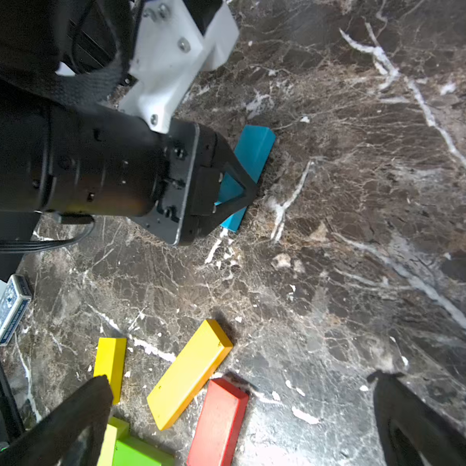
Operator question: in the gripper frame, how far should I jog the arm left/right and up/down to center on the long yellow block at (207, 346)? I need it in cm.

left: 2.5 and down: 8.1

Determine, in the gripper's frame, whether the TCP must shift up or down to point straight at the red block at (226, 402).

down

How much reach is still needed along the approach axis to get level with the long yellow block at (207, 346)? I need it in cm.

9.2

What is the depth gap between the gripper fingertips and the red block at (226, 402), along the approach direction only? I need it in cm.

6.1

